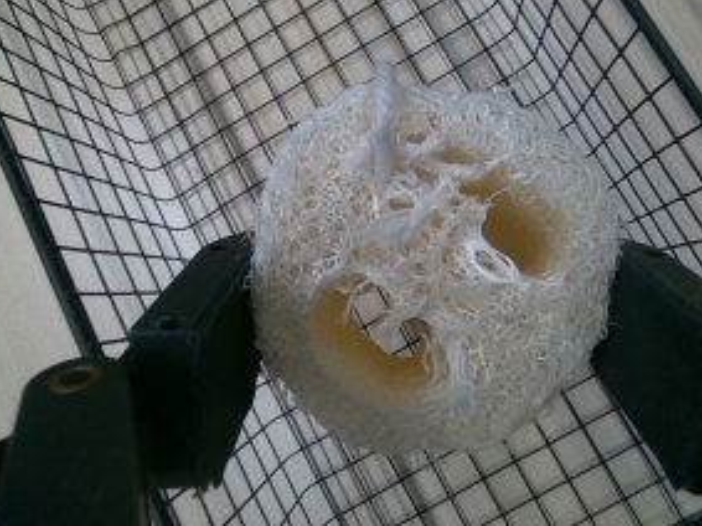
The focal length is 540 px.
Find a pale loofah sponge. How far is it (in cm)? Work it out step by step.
Pixel: (437, 209)
Edges: (390, 451), (471, 95)
Apparent size = √((471 - 390)² + (451 - 95)²) = 365 px
True size ≈ 5.4 cm
Depth = focal length · true size / apparent size = 540 · 5.4 / 365 = 8.0 cm
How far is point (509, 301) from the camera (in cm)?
7.5
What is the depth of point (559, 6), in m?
0.19
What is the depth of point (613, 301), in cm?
8.8
